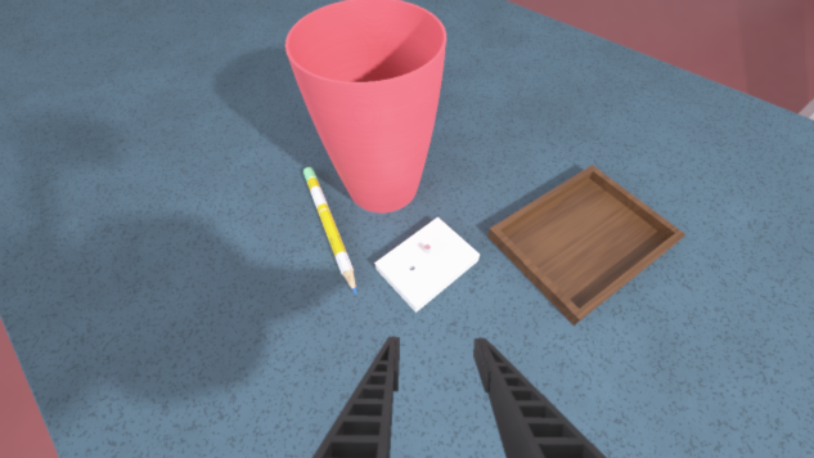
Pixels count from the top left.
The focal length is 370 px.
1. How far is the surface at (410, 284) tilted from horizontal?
Approx. 0°.
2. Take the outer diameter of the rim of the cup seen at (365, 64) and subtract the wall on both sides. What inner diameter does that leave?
Approx. 9.5 cm.
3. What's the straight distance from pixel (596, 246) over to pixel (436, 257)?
Approx. 13.1 cm.
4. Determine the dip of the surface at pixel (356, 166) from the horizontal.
Approx. 82°.
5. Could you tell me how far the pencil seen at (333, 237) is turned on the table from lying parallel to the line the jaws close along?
Approx. 66°.
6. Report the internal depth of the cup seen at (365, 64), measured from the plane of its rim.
Approx. 13.3 cm.
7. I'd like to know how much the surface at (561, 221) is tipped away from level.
Approx. 0°.
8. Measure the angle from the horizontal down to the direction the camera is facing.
Approx. 55°.
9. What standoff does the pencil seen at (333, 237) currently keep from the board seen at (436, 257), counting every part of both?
Approx. 1.7 cm.
